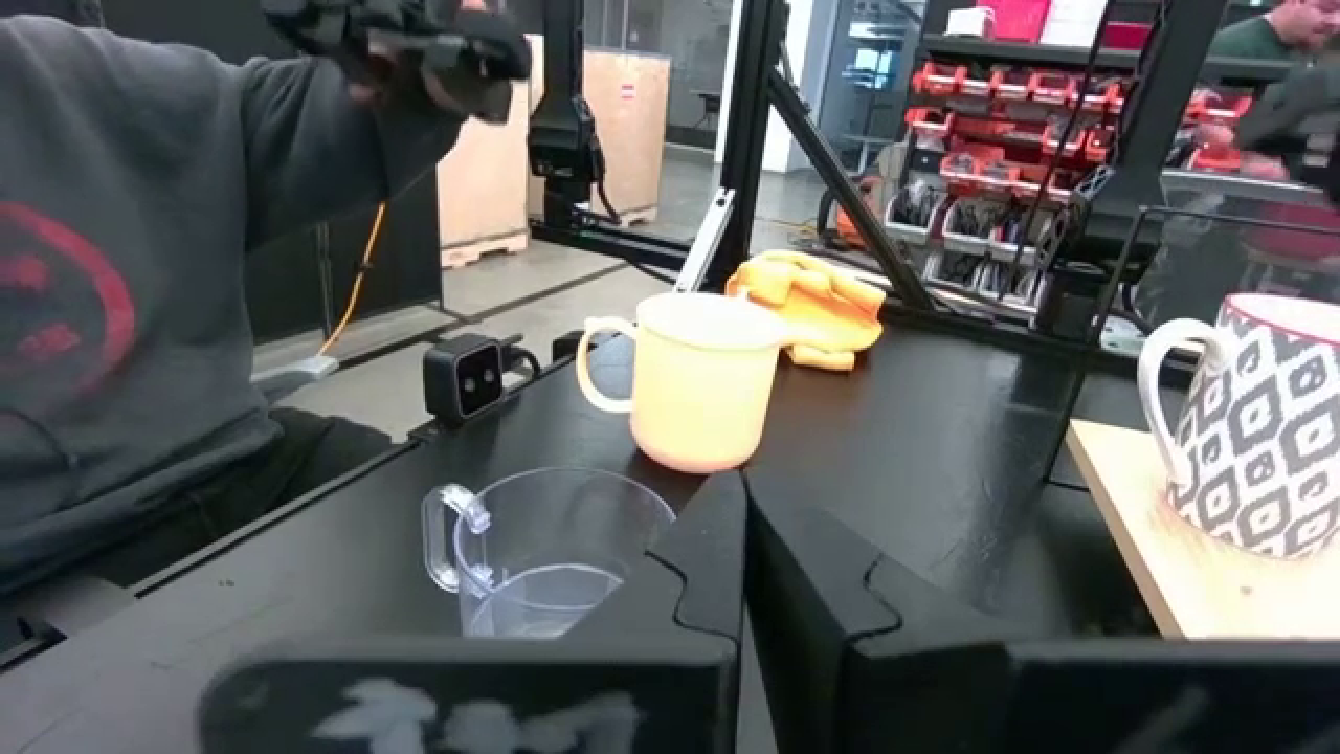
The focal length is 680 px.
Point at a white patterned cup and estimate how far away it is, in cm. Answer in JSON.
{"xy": [1248, 453], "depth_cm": 29.8}
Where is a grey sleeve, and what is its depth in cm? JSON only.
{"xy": [338, 149], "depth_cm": 56.4}
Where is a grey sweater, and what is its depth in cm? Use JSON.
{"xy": [179, 156], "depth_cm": 57.1}
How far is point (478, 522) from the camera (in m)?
0.234
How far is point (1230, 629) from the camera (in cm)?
26.6
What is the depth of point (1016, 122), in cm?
211.5
